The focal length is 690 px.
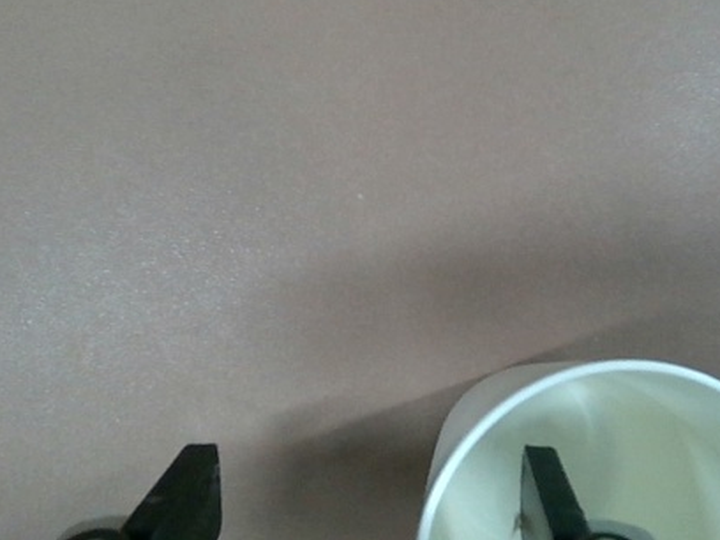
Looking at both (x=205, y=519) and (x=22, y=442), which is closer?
(x=205, y=519)

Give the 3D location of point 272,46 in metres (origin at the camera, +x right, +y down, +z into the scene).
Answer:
(-0.026, -0.067, 0.206)

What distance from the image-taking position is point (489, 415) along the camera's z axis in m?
0.126

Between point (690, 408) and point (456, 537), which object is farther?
point (456, 537)

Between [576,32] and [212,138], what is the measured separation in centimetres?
11.5

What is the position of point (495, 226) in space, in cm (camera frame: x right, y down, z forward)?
(4.0, -1.3, 20.1)

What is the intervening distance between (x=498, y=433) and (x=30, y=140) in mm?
162

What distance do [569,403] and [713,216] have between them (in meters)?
0.072

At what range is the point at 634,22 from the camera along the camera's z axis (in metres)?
0.201

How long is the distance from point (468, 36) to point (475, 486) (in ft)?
0.437

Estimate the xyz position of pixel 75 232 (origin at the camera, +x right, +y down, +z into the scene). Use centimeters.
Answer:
(-8.3, -1.1, 20.7)

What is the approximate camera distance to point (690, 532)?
0.518 ft

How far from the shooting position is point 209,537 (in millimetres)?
154

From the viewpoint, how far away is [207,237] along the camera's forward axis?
0.672 feet

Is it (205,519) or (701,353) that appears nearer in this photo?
(205,519)

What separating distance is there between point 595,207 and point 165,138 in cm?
13.0

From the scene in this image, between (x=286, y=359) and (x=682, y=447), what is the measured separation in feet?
0.357

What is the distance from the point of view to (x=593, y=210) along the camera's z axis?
0.200 meters

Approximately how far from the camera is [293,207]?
8.03 inches

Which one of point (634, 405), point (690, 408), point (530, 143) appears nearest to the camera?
point (690, 408)

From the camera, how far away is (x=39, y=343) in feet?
0.676

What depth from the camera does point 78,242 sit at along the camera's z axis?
0.678 feet

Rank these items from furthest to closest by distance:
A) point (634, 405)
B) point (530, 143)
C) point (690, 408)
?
point (530, 143), point (634, 405), point (690, 408)
